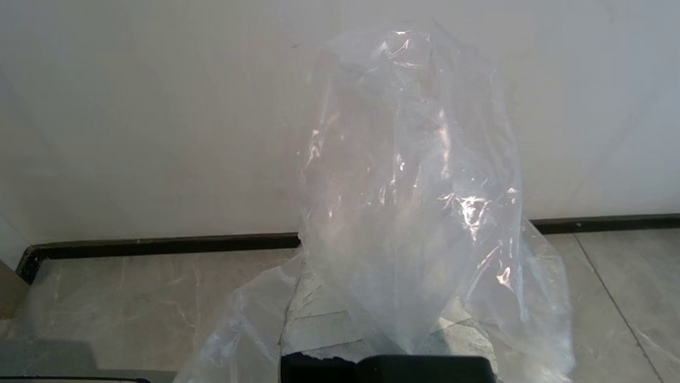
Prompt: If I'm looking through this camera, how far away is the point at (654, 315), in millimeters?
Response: 814 mm

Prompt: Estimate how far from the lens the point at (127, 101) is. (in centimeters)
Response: 59.3 cm

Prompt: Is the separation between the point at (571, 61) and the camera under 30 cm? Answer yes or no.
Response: no

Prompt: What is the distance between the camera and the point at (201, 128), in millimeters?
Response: 644 mm

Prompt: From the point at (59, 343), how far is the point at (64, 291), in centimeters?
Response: 11.6 cm

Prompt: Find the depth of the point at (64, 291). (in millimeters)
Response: 795 mm

